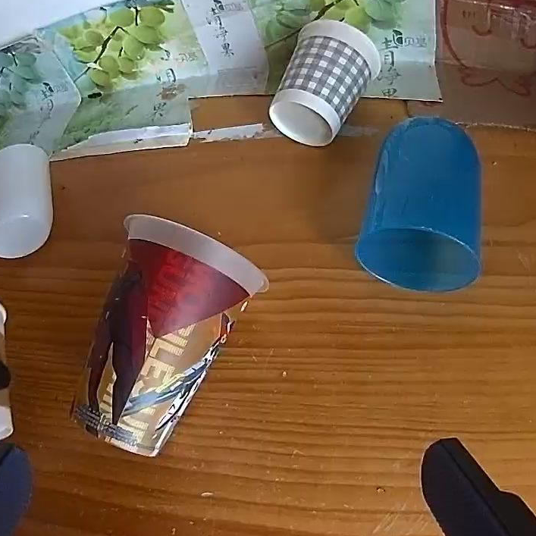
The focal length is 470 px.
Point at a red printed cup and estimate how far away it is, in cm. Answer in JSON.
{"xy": [161, 343], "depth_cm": 22.6}
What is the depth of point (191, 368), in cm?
23.6
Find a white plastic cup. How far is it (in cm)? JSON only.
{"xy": [17, 210], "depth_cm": 33.2}
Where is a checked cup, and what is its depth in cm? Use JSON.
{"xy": [324, 81], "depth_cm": 29.7}
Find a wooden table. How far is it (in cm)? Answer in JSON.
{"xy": [374, 494], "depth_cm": 22.5}
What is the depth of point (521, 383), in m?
0.23
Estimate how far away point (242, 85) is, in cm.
39.8
